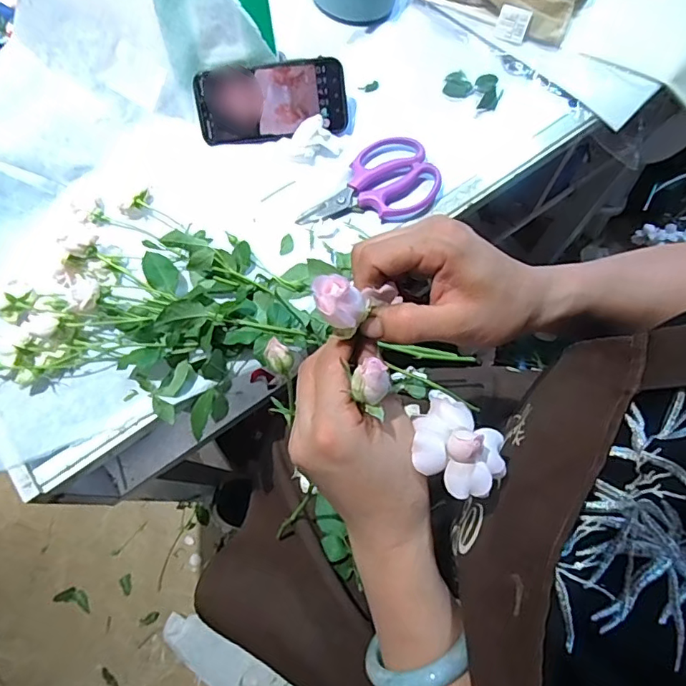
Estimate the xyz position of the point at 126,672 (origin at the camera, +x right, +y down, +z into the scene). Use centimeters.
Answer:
(-45.4, 69.1, 108.5)

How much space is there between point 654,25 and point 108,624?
1.421 m

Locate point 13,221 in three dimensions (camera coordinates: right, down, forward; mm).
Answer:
(-344, -127, 541)

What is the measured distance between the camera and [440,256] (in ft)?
0.860

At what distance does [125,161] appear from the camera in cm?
56.4

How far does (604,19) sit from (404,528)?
2.293ft

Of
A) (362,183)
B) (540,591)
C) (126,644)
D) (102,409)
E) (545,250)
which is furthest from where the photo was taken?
(545,250)

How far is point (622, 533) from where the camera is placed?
215 millimetres

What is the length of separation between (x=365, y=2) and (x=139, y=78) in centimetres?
27.1

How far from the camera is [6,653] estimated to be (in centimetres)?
110.0

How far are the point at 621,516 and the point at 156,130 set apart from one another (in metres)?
0.569

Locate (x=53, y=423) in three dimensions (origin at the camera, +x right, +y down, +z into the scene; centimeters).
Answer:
(-27.2, 7.6, 48.6)

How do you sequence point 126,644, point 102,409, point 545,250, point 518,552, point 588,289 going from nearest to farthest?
point 518,552, point 588,289, point 102,409, point 126,644, point 545,250

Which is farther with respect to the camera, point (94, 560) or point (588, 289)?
point (94, 560)

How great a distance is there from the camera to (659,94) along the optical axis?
59.5 cm

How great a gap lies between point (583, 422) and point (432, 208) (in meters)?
0.348

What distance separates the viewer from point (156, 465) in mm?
639

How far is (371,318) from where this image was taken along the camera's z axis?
0.276 meters

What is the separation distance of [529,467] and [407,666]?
0.125 m

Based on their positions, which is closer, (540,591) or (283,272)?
(540,591)

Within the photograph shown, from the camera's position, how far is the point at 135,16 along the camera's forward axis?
0.522 metres

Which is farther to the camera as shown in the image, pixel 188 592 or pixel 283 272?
pixel 188 592

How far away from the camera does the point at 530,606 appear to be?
8.82 inches
